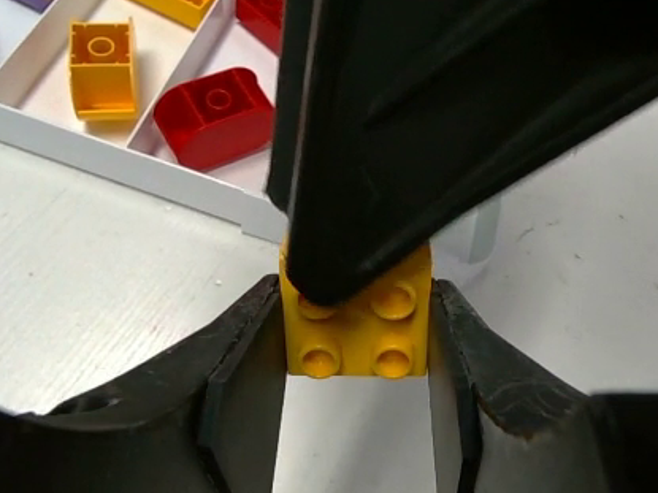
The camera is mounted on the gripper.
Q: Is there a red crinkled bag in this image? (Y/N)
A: N
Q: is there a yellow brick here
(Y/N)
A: Y
